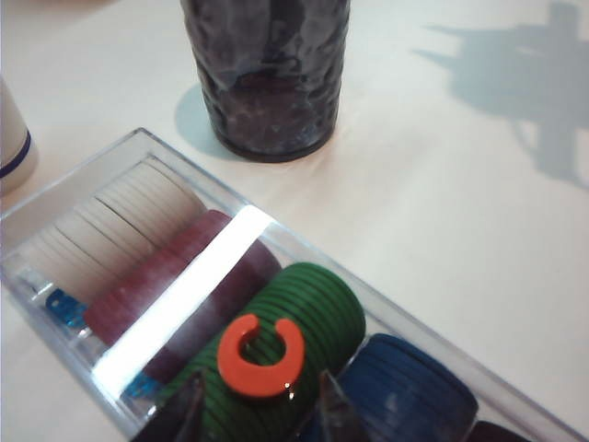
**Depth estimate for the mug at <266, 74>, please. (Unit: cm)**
17.9

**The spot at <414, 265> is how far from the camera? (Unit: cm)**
18.6

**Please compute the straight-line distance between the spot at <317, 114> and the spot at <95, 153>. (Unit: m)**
0.120

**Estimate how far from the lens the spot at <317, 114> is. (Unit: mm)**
207

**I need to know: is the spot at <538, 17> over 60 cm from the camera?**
No

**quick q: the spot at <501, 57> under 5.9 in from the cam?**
No

